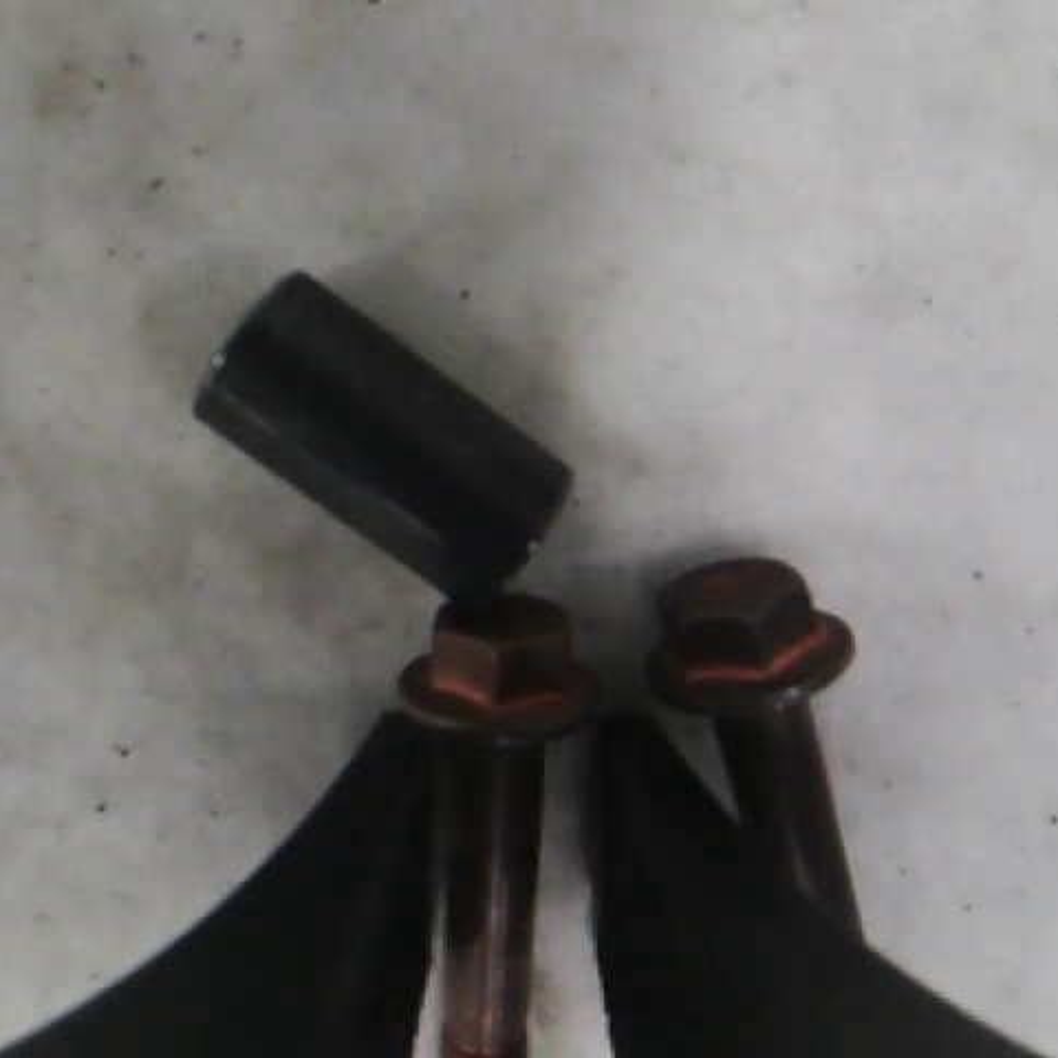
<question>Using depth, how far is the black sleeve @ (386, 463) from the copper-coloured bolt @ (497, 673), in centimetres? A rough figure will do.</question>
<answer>2 centimetres</answer>
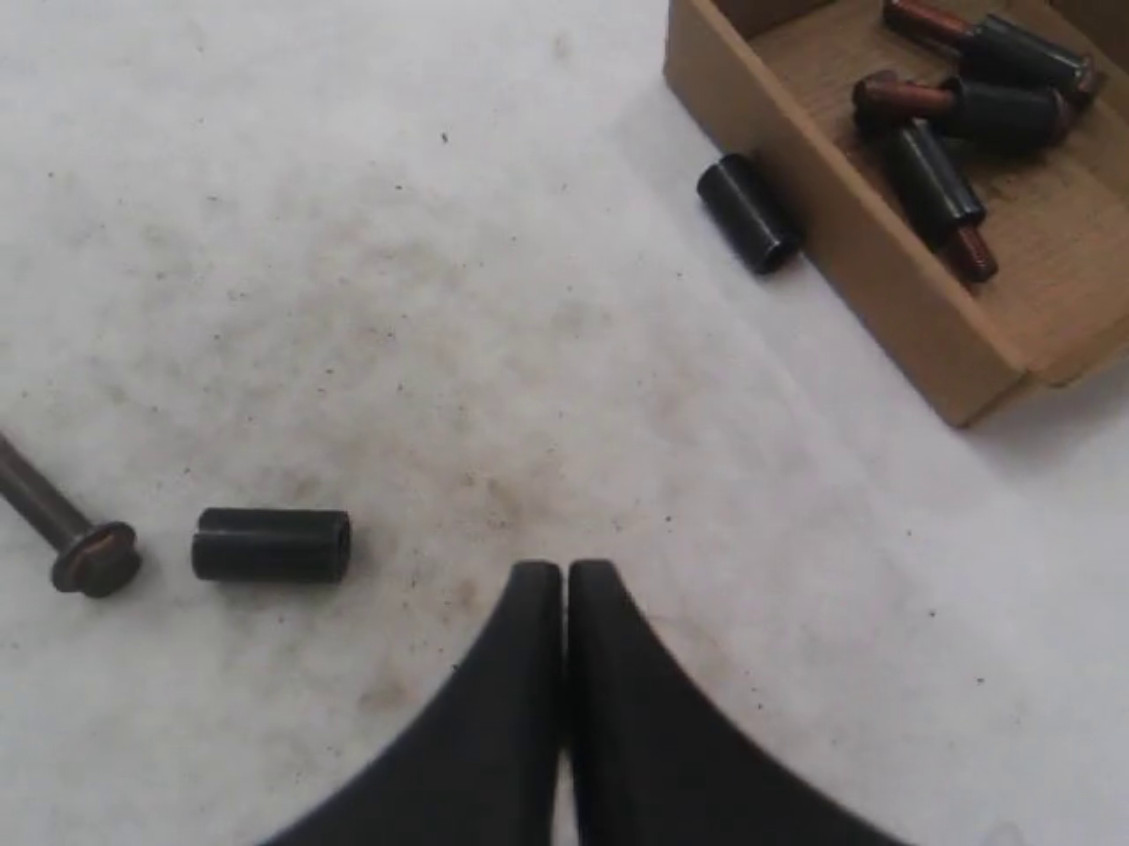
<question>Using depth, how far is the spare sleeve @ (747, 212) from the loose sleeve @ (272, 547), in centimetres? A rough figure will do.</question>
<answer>16 centimetres</answer>
